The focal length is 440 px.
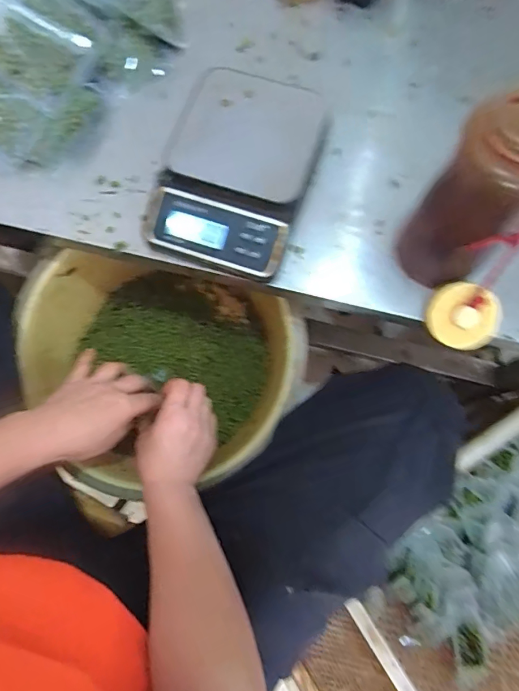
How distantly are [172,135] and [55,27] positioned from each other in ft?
0.583

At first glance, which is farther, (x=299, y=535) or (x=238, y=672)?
(x=299, y=535)

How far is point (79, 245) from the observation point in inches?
19.40

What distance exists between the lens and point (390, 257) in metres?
0.490

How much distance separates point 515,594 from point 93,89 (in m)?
0.831

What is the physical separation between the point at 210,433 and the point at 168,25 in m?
0.505

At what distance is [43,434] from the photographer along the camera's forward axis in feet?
1.300

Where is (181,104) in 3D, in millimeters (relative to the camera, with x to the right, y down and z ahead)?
(-92, -284, 519)

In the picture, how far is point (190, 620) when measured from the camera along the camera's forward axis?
33.3 cm

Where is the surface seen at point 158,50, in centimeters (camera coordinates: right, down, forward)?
(-12.6, -36.9, 55.1)

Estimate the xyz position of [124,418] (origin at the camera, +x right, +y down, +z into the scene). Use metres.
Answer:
(-0.143, 0.077, 0.459)

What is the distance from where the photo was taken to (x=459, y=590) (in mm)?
585

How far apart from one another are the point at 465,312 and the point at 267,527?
11.20 inches

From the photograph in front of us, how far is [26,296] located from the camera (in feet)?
1.829

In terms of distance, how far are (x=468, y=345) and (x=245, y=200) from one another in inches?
10.70

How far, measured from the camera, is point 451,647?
0.583 meters

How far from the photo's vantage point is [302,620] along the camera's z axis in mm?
384

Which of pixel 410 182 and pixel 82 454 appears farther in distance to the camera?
pixel 410 182

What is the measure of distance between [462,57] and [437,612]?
2.369 ft

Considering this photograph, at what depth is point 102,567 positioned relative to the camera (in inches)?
17.26

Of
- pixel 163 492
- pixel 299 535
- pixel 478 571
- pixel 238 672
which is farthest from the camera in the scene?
pixel 478 571

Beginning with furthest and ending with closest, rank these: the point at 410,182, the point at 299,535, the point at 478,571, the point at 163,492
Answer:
1. the point at 478,571
2. the point at 410,182
3. the point at 163,492
4. the point at 299,535

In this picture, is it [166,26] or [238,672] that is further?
[166,26]
